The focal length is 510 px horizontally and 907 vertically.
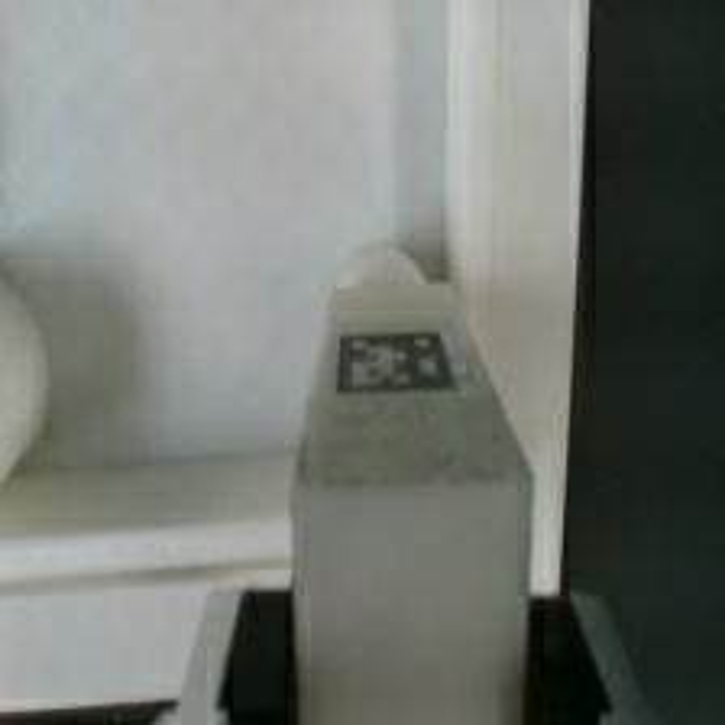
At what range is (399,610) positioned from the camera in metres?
0.065

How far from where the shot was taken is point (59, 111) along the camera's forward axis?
0.140m

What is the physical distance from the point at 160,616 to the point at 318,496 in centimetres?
9.2

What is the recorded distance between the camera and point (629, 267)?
15.5cm

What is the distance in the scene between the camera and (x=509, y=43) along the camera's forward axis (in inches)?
4.64

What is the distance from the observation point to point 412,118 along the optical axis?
0.474ft

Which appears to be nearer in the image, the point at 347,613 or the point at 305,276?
the point at 347,613

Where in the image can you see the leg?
(406, 438)

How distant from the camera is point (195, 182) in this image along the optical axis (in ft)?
0.474

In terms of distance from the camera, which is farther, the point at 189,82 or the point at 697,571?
the point at 697,571

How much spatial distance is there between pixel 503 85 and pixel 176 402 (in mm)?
105

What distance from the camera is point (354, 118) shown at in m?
0.144

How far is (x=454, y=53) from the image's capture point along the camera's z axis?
5.31 inches

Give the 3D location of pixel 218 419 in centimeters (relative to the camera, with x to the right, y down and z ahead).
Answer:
(-4.5, 1.1, 15.5)

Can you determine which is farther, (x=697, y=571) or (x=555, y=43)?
(x=697, y=571)

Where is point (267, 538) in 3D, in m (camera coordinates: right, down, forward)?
(-0.026, 0.027, 0.133)

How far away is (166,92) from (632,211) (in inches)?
5.32

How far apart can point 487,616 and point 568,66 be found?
8.4 cm

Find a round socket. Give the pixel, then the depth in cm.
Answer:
(11, 364), 13.5 cm
